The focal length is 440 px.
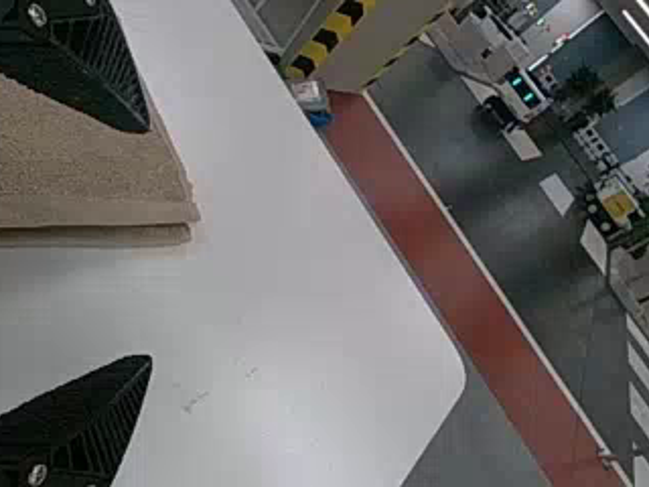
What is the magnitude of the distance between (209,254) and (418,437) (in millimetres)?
241

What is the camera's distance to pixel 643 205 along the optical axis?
7587 millimetres

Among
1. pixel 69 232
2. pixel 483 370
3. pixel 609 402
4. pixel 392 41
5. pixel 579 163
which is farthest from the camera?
pixel 579 163

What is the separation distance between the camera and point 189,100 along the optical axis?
426mm

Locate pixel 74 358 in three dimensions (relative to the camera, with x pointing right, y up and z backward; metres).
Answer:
(-0.137, -0.063, -0.239)

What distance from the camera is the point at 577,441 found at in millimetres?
2630

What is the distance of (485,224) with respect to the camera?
358.6 centimetres

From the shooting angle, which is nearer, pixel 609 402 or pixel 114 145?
pixel 114 145

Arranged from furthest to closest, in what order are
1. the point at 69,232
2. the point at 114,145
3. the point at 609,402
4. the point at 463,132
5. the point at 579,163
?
the point at 579,163
the point at 463,132
the point at 609,402
the point at 114,145
the point at 69,232

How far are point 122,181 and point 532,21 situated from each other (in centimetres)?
1114.7

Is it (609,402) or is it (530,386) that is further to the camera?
(609,402)

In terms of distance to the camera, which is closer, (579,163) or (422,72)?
(422,72)

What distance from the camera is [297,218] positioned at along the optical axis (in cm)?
43.8

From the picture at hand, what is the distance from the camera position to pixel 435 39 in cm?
644.8

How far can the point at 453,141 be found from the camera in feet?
14.126

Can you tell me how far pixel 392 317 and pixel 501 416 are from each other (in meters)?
2.063

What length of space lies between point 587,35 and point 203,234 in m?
11.044

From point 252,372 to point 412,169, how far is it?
9.744 ft

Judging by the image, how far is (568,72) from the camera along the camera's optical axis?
923.3 cm

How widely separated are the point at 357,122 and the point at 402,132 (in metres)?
0.607

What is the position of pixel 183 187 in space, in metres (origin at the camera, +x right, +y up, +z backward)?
(-0.109, 0.043, -0.340)

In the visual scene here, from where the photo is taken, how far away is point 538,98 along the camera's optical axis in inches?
233.38

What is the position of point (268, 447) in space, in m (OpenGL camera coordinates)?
(-0.036, -0.132, -0.285)
